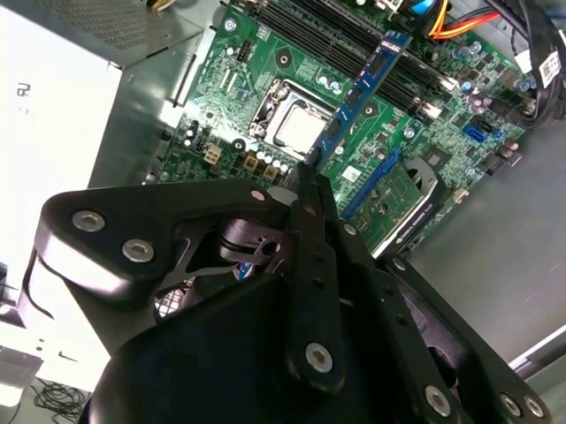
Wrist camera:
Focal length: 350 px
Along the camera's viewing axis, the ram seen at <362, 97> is 16.0 cm out.
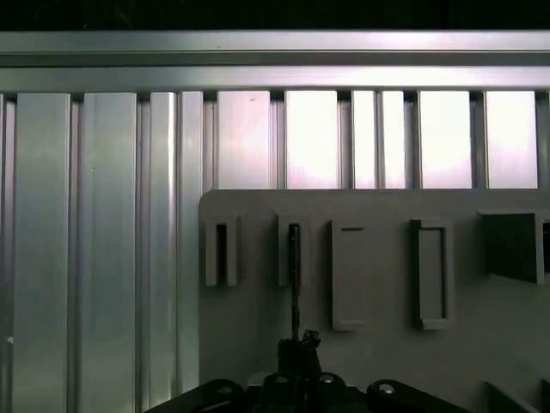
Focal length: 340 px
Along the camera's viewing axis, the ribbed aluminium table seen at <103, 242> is 19.6 cm out.
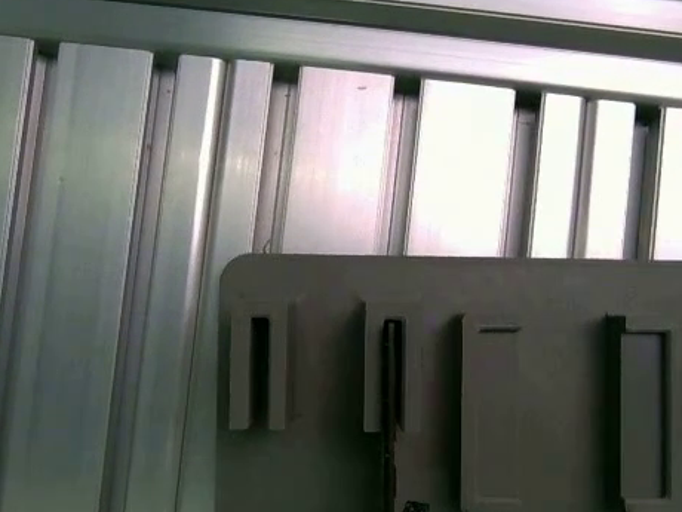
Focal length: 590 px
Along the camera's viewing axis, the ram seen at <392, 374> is 15.8 cm out.
